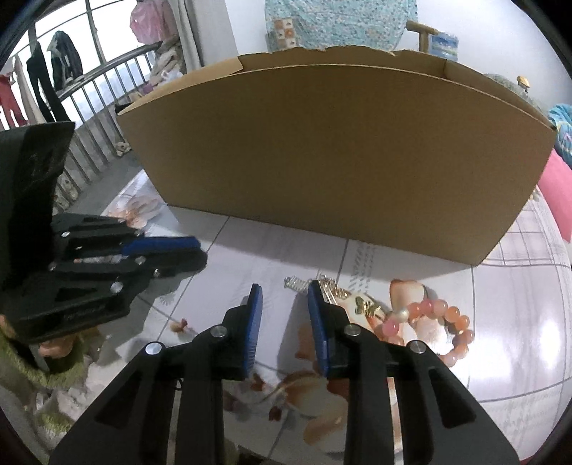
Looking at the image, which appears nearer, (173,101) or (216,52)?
(173,101)

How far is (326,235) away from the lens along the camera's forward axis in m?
0.155

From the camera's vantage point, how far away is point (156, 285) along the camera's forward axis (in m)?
0.153

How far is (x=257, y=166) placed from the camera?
0.406 feet

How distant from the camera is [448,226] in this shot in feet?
0.333

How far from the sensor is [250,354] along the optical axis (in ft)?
0.233

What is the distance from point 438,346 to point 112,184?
6.764 ft

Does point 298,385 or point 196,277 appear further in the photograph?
point 196,277

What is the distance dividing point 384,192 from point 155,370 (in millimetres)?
125

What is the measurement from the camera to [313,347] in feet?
0.360

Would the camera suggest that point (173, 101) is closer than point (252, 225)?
Yes

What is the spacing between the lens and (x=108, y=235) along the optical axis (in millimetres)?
121

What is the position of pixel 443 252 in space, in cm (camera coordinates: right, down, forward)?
(10.7, 1.1, 11.9)

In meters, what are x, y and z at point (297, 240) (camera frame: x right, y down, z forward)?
(0.010, 0.003, 0.157)

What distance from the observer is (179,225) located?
0.628ft

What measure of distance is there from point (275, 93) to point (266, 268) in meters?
0.107

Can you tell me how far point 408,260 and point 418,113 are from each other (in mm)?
98
